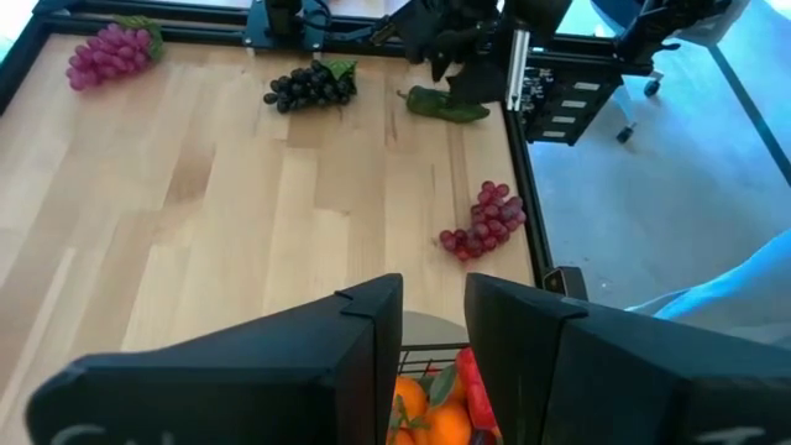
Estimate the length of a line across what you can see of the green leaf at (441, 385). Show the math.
Physical span ~ 3.4 cm
Edges: (435, 406), (448, 366)
Apparent span = sqrt((448 - 435)**2 + (406 - 366)**2) = 42 px
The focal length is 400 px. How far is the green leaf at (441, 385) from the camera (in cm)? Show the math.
Depth = focal length * physical span / apparent span = 400 * 3.4 / 42 = 32.4 cm
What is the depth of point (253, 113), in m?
0.604
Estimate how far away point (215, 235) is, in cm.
49.9
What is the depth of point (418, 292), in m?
0.496
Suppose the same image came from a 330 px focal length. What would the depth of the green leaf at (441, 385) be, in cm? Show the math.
Depth = focal length * physical span / apparent span = 330 * 3.4 / 42 = 26.7 cm
